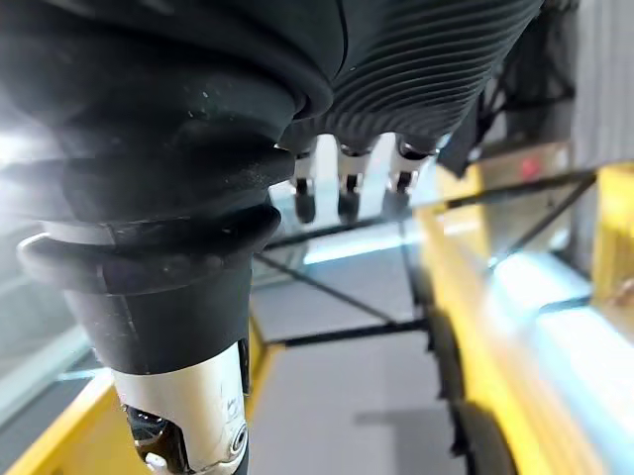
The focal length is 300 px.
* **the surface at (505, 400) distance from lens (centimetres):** 36
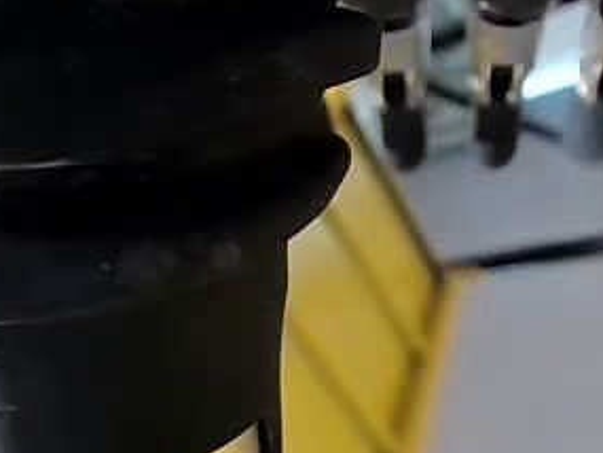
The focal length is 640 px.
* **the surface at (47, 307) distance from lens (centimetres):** 6
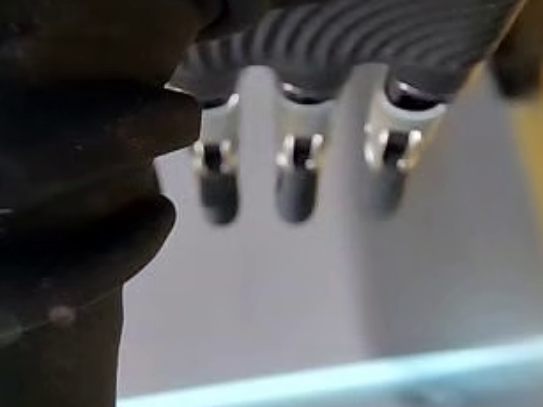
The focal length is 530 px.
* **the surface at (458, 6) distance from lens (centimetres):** 9
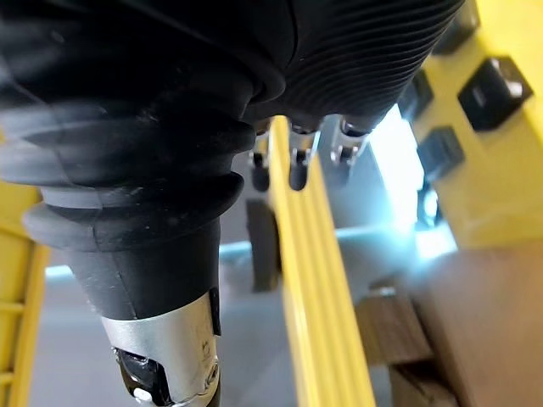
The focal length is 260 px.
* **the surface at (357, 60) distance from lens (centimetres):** 7
